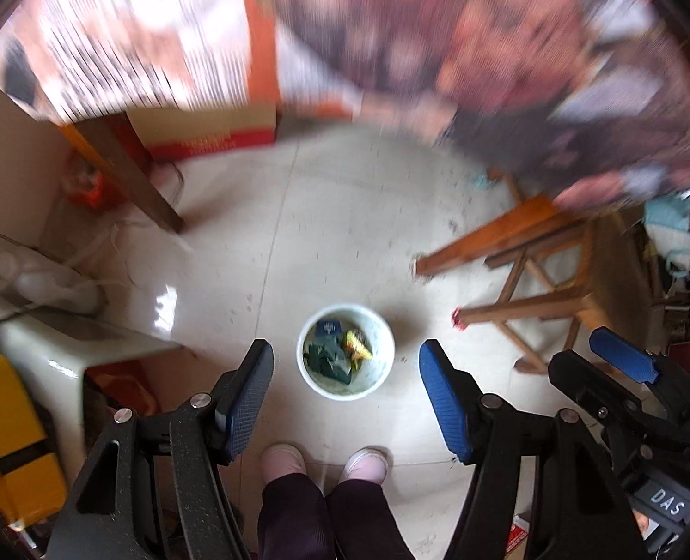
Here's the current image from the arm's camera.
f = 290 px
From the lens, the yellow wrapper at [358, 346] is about 0.602 m away.
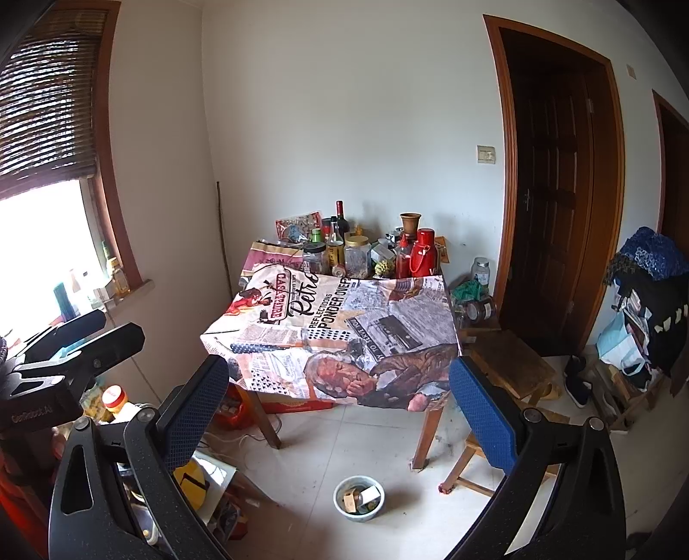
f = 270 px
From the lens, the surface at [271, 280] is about 0.997 m away.
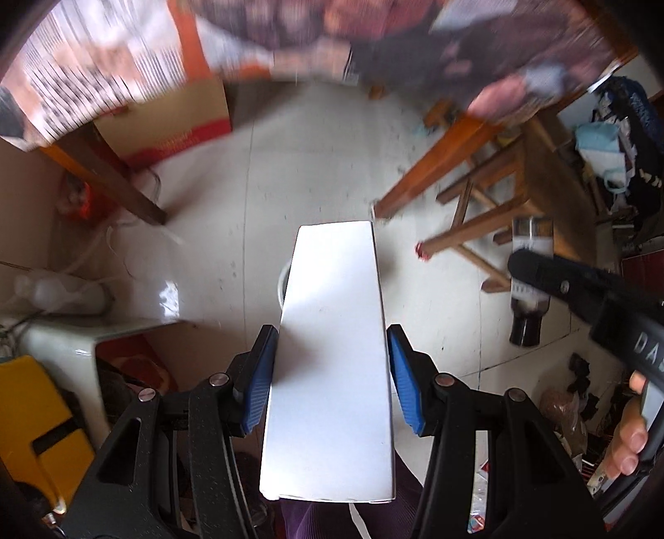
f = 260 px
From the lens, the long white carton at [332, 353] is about 0.106 m away.
